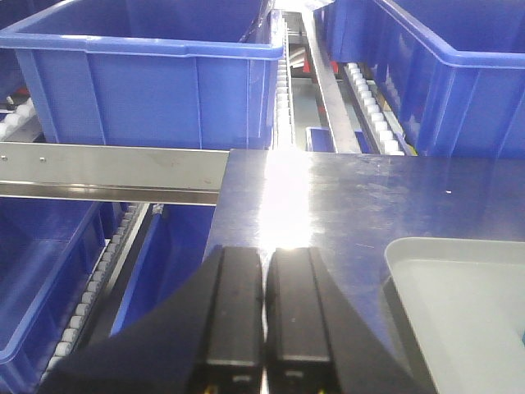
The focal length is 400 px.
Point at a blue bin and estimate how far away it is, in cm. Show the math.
Location: (137, 73)
Edges: (24, 74), (276, 74)
Size in pixels = 276 - 24 = 252 px
True size ~ 31.9 cm
Distance from the camera = focal length * true size / size in pixels = 400 * 31.9 / 252 = 50.6 cm
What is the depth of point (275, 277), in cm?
10.1
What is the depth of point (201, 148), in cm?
57.1
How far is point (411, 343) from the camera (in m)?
0.272
